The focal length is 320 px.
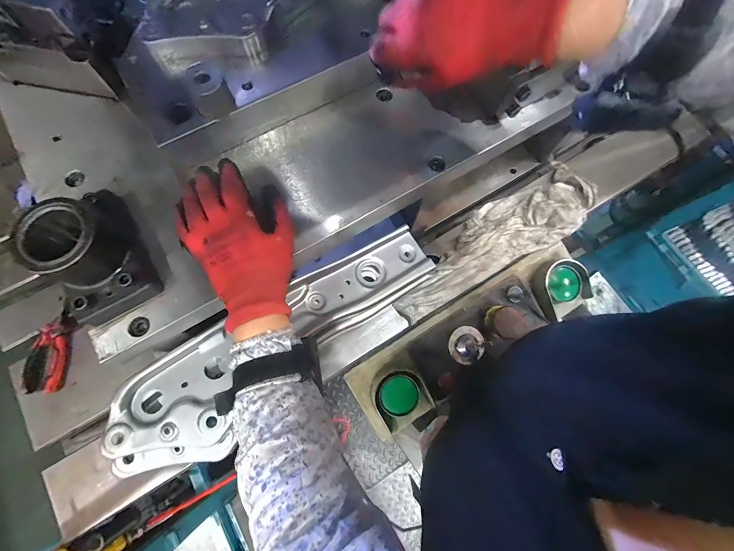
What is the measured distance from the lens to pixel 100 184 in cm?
38.7

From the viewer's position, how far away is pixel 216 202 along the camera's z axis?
0.32 meters

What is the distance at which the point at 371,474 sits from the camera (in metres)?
0.49

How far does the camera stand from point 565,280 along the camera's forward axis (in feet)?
2.19

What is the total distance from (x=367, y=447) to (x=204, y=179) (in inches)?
17.25

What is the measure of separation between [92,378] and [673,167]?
1.29 meters

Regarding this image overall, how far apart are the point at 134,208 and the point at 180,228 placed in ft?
0.30

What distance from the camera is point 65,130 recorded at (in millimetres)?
402

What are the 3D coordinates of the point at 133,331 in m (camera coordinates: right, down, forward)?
(-0.247, 0.059, 0.342)

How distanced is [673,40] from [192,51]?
1.424ft

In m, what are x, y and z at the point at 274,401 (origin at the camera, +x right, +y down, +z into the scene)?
(-0.080, 0.108, 0.279)

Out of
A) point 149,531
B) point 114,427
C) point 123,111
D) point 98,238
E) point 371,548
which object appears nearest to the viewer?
point 371,548

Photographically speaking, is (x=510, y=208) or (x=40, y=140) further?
(x=510, y=208)

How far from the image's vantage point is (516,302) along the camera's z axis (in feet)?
2.04

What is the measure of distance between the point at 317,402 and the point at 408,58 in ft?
1.00

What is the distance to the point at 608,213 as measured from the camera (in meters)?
1.00

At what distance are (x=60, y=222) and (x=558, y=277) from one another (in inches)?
30.62

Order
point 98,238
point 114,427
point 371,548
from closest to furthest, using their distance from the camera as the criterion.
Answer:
point 371,548 → point 98,238 → point 114,427

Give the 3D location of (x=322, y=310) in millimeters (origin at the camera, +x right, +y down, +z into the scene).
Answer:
(-60, 46, 430)

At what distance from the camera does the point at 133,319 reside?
1.135ft

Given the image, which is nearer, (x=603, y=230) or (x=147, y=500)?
(x=147, y=500)

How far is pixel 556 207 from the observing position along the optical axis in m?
0.60

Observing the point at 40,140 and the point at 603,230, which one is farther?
the point at 603,230
